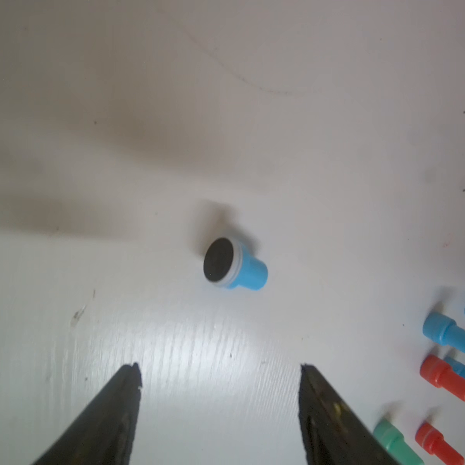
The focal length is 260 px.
As far as I can tell, the tipped stamp @ (240, 269) is 0.132 m from the camera.
For the arm to point straight at the tipped stamp @ (240, 269), its up/down shift in the gripper's own frame is 0.012 m up.
For the fingers to line up with the tipped stamp @ (240, 269), the hand should shift 0.011 m to the right.
